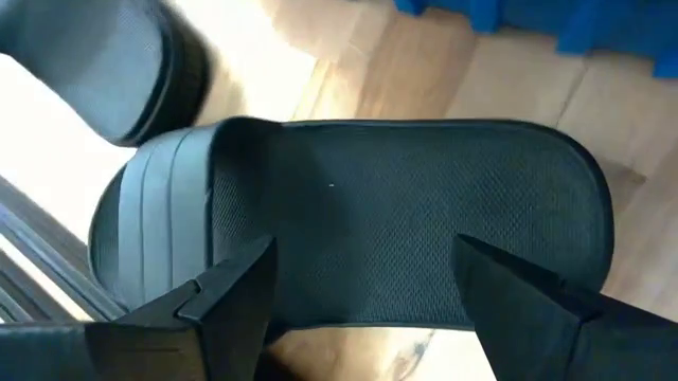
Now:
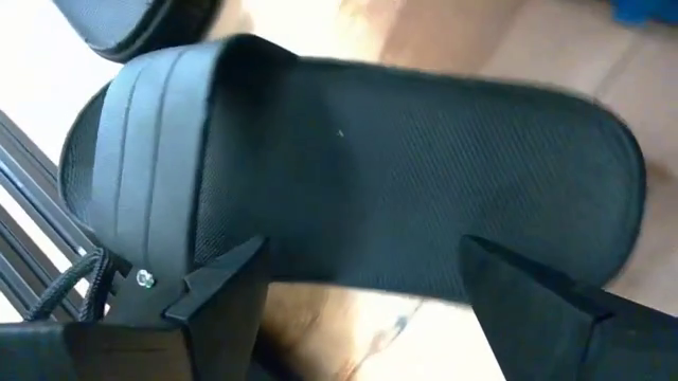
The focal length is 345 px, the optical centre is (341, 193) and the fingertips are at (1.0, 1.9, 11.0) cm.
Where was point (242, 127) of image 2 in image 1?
[243, 191]
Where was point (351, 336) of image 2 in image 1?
[373, 367]
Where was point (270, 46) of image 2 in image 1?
[254, 123]
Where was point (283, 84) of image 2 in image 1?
[273, 148]
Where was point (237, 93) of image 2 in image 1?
[234, 163]
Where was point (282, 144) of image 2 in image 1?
[279, 202]
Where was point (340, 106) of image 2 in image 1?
[328, 160]
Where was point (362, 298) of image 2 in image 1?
[378, 334]
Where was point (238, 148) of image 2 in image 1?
[242, 208]
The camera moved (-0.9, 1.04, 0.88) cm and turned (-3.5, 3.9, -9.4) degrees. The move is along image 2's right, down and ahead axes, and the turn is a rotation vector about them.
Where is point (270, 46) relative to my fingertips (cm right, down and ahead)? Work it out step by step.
Match in image 1: (254, 123)
Lens distortion: small
Without the rotation = (254, 123) rotated by (3.5, -3.9, 9.4) degrees = (242, 83)
Disparity in y = 83 - 46 = 37 px
Pixels from centre = 83 - 193 = -110 px
Depth = (focal length * move down - pixels from centre * move ahead) / disparity = (345 * 1.04 - (-110) * 0.88) / 37 = (358.8 - (-96.8)) / 37 = 455.6 / 37 = 12.3 cm
Right of the camera = (x - centre x) * depth / focal length = (270 - 341) * 12.3 / 345 = -2.5 cm
Down from the camera = (y - centre y) * depth / focal length = (46 - 193) * 12.3 / 345 = -5.2 cm
From the fingertips = (right, down, depth) - fingertips = (-2.5, -5.2, 12.3) - (1.0, 1.9, 11.0) = (-3.5, -7.1, 1.3) cm
Between the fingers? no
